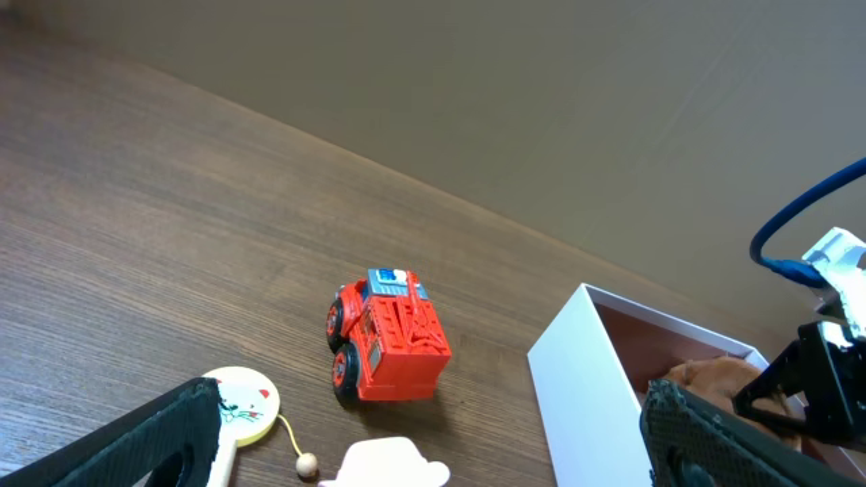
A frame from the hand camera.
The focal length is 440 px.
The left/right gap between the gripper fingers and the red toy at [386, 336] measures 2.8 cm left.
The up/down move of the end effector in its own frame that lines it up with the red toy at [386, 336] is 8.9 cm down.
